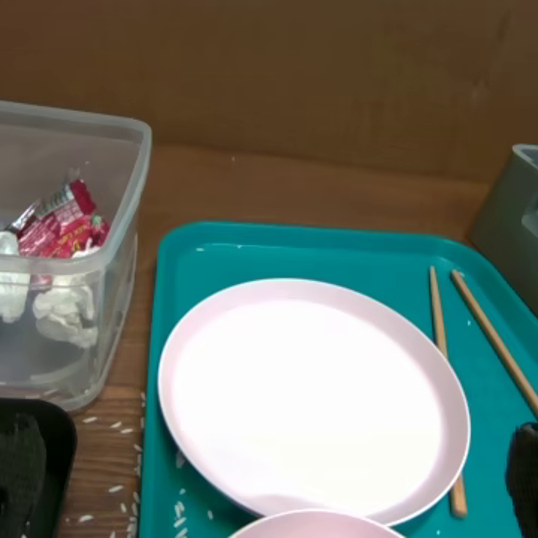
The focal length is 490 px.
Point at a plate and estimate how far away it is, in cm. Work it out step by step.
Location: (314, 408)
Edge pixels: (159, 388), (466, 410)
Size in the image = √((466 − 159)² + (410 − 388)²) = 308 px
Actual size ≈ 18.3 cm
Depth = focal length × actual size ÷ size in the image = 490 × 18.3 ÷ 308 = 29.1 cm
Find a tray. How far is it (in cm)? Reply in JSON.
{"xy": [218, 254], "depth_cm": 41.6}
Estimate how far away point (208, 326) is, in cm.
32.2
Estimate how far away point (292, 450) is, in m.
0.271
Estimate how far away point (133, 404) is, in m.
0.284
